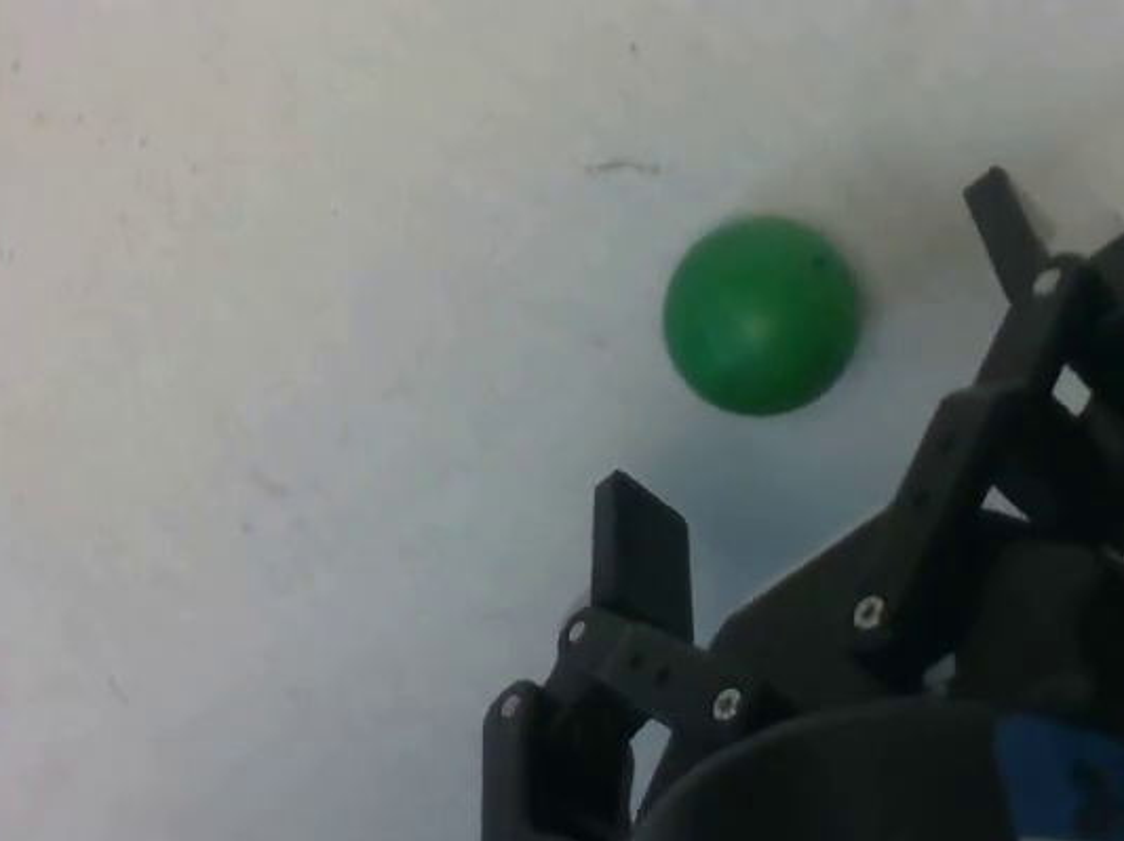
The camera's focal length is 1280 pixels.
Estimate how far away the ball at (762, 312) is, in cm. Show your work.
Actual span ~ 4.3 cm
Edges: (737, 414), (786, 218)
Apparent span = sqrt((786 - 737)**2 + (414 - 218)**2) = 202 px
Distance = focal length * actual span / apparent span = 1280 * 4.3 / 202 = 27.2 cm
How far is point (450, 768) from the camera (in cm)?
41.7
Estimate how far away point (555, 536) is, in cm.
35.5
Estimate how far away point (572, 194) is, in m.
0.29
